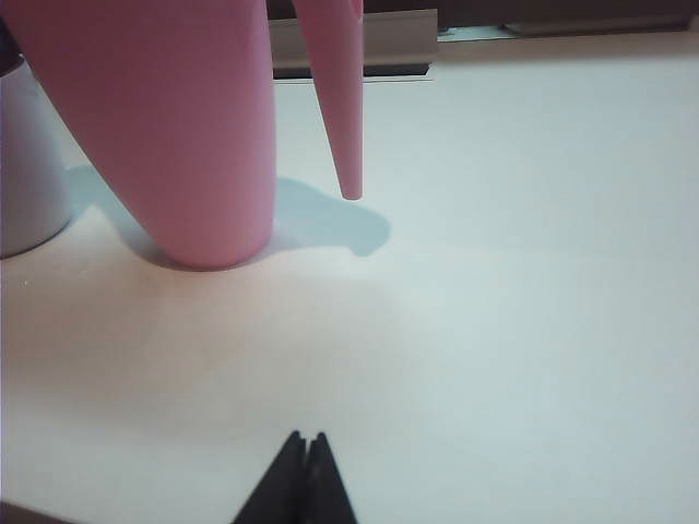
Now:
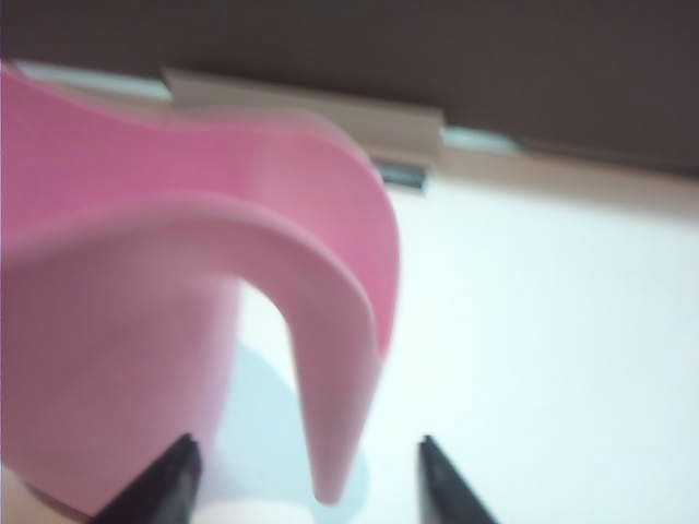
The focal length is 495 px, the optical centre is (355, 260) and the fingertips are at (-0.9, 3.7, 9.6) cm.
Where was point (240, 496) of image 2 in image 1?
[295, 246]
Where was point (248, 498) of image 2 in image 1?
[300, 246]
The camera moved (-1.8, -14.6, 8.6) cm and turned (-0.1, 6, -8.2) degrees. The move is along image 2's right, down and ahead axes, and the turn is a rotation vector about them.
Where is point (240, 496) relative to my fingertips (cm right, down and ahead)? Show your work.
In image 1: (295, 246)
Lens distortion: small
Without the rotation = (295, 246) rotated by (0.1, -6, 8.2) degrees = (244, 233)
Parallax in y = 233 − 496 = -263 px
Pixels from centre = 233 − 260 = -27 px
Depth = (focal length × move down − pixels from centre × move ahead) / parallax = (495 × (-14.6) − (-27) × 8.6) / (-263) = (-7227 − (-232.2)) / (-263) = -6994.8 / (-263) = 26.6 cm
Right of the camera = (x − centre x) × depth / focal length = (240 − 355) × 26.6 / 495 = -6.2 cm
Down from the camera = (y − centre y) × depth / focal length = (496 − 260) × 26.6 / 495 = 12.7 cm
Offset = (right, down, depth) − fingertips = (-6.2, 12.7, 26.6) − (-0.9, 3.7, 9.6) = (-5.3, 9.0, 17.0) cm
Between the fingers? no
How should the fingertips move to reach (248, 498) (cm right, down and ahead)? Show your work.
In image 1: (300, 246)
Lens distortion: small
Without the rotation = (300, 246) rotated by (0.1, -6, 8.2) degrees = (250, 233)
Parallax in y = 233 − 498 = -265 px
Pixels from centre = 233 − 260 = -27 px
Depth = (focal length × move down − pixels from centre × move ahead) / parallax = (495 × (-14.6) − (-27) × 8.6) / (-265) = (-7227 − (-232.2)) / (-265) = -6994.8 / (-265) = 26.4 cm
Right of the camera = (x − centre x) × depth / focal length = (248 − 355) × 26.4 / 495 = -5.7 cm
Down from the camera = (y − centre y) × depth / focal length = (498 − 260) × 26.4 / 495 = 12.7 cm
Offset = (right, down, depth) − fingertips = (-5.7, 12.7, 26.4) − (-0.9, 3.7, 9.6) = (-4.8, 9.0, 16.8) cm
Between the fingers? no
